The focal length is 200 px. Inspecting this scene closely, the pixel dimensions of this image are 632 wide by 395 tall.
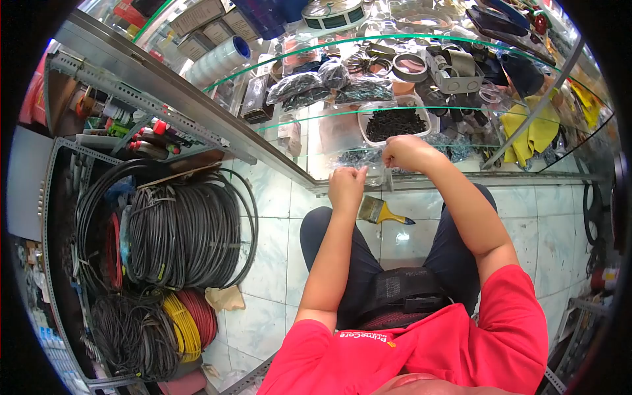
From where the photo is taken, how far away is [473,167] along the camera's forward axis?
0.563m

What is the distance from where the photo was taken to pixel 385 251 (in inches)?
29.25

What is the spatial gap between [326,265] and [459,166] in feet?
1.848

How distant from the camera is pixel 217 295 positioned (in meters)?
0.930

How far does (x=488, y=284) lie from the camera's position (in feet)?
0.663

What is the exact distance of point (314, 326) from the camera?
294 mm

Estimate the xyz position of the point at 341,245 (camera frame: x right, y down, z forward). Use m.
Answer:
(0.042, 0.082, 0.381)

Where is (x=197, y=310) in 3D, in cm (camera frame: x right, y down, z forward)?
(-69.7, 61.5, 88.7)

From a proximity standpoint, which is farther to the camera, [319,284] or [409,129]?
[409,129]

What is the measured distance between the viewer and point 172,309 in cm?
74.5

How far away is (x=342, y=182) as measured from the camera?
41.1cm

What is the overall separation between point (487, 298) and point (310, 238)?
38.9cm

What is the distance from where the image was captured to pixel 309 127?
30.89 inches

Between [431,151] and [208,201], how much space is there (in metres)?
1.000

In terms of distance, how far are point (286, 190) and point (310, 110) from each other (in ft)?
1.285

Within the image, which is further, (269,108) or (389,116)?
(389,116)

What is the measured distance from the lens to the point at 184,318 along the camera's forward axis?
2.521ft

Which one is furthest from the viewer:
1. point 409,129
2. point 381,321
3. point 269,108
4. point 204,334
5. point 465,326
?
point 204,334

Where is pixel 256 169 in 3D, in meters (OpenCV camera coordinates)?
(-0.345, -0.182, 1.066)

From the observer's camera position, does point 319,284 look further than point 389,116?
No

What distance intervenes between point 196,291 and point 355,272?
1068mm

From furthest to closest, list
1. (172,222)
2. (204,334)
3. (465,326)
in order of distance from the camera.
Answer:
(204,334) → (172,222) → (465,326)

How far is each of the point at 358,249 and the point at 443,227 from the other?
20.6 centimetres
